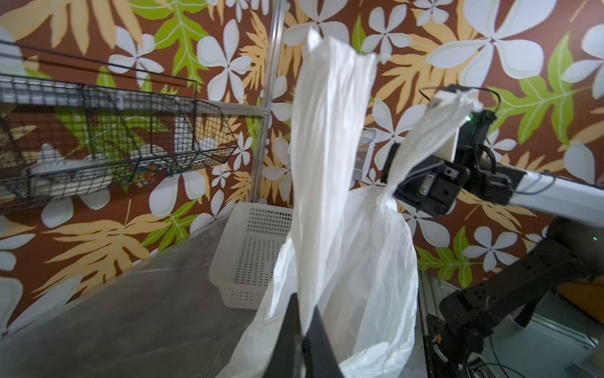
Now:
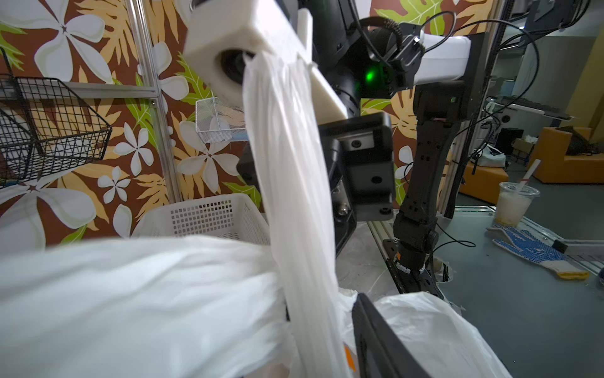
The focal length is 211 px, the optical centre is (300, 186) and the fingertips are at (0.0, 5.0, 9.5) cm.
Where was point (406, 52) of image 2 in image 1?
[496, 178]
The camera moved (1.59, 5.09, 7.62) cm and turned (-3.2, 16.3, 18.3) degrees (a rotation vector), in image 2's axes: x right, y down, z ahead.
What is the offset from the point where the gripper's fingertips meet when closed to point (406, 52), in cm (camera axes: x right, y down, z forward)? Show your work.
In image 1: (496, 178)
Lens distortion: small, but non-square pixels can throw off triangulation
Estimated depth ~ 19.5 cm
Right of the camera ~ 9.8 cm
Down from the camera ~ -11.6 cm
From the fingertips = (right, down, depth) - fingertips = (9.8, -11.6, 19.5) - (0.0, 5.0, 9.5) = (9.8, -16.6, 10.0) cm
Between the fingers? no
